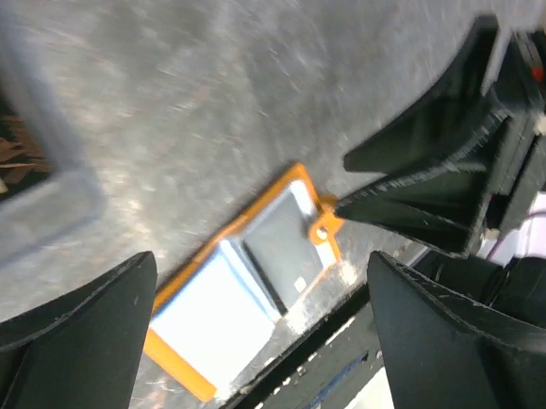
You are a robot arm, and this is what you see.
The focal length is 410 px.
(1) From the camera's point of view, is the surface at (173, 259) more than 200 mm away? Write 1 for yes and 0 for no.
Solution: 1
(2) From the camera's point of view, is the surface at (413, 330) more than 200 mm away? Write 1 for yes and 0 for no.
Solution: 0
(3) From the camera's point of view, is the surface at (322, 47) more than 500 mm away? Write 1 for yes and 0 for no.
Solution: 0
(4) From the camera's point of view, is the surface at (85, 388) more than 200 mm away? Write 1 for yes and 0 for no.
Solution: 0
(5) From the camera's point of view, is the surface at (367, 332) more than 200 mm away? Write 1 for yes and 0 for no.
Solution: 1
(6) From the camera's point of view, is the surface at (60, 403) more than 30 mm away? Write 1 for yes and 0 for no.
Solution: 1
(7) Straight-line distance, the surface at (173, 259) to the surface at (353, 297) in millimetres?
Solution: 214 mm
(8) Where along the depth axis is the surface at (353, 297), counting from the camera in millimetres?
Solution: 399 mm
